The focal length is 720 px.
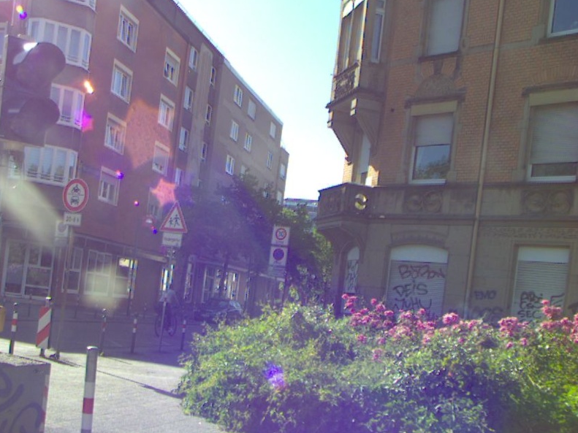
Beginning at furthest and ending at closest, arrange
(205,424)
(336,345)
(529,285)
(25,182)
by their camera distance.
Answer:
(529,285) → (336,345) → (205,424) → (25,182)

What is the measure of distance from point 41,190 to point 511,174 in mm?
20722

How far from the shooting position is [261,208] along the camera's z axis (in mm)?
48745

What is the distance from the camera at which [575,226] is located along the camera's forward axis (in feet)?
58.2

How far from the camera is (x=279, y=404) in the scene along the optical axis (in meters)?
7.60

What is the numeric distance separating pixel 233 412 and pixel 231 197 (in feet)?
138

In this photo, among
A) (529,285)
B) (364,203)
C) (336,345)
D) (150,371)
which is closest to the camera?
(336,345)

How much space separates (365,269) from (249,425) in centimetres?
1375

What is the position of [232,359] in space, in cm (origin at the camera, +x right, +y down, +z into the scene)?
(-68, 165, 851)

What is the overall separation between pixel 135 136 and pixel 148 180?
3014 mm

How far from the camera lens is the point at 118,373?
11.7 metres

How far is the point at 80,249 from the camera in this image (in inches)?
1363

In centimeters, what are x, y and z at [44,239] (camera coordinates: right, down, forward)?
(-1072, 89, 3063)

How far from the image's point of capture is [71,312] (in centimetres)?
3065

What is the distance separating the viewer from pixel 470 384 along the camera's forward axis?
734 cm

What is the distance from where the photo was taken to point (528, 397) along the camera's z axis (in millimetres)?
7623

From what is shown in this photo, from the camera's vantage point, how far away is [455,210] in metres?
19.5

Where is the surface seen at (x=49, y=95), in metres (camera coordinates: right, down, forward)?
(-1.82, -0.89, 5.40)

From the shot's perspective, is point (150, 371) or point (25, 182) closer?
point (25, 182)

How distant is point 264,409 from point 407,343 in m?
2.21

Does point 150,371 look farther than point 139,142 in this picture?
No

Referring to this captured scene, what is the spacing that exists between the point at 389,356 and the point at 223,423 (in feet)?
6.72
